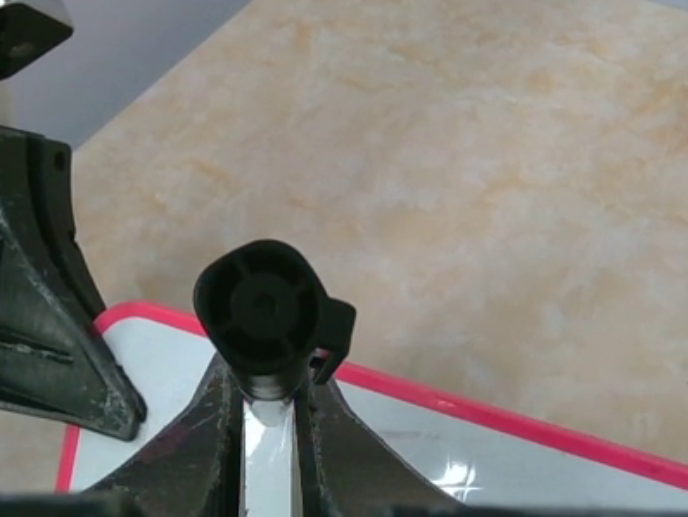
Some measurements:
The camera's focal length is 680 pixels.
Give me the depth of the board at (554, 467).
20.0 cm
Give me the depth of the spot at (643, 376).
38.7 cm
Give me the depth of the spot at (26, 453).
45.2 cm
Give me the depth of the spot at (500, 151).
51.2 cm
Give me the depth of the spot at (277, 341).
7.9 cm
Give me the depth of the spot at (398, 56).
60.6 cm
